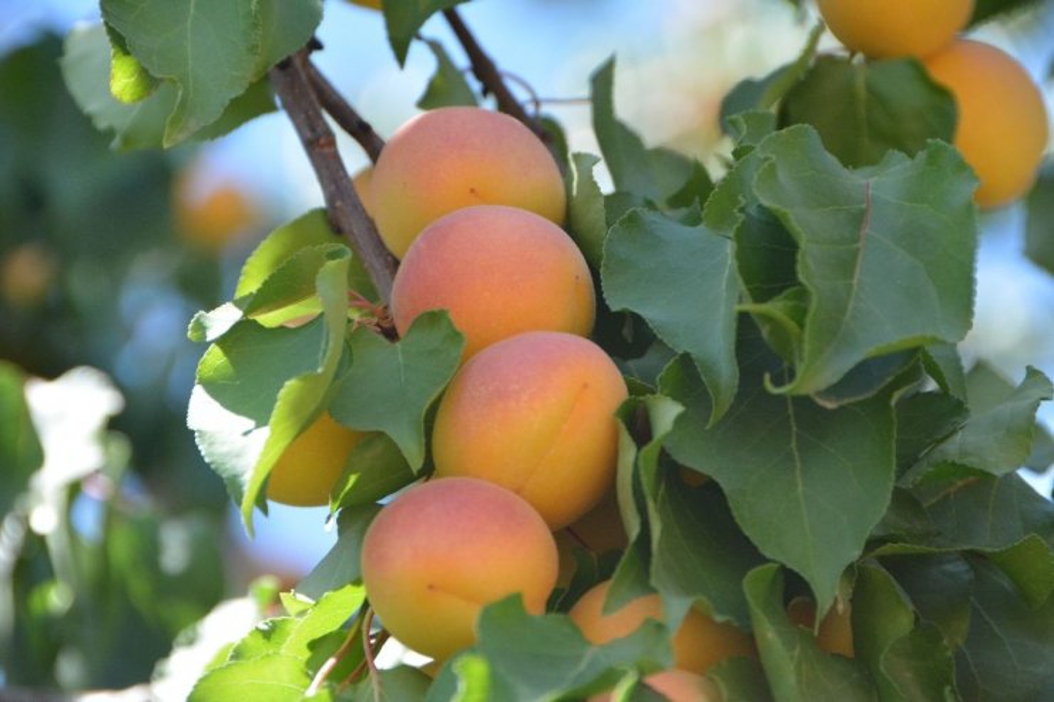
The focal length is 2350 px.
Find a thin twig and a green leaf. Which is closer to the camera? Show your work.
Thin twig: at (334, 171), depth ≈ 61.3 cm
Green leaf: at (791, 467), depth ≈ 50.0 cm
Compare the depths: 50.0 < 61.3
Answer: green leaf
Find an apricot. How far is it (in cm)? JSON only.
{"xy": [494, 276], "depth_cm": 53.3}
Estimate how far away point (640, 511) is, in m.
0.500
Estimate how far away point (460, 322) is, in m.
0.532
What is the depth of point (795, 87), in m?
0.688
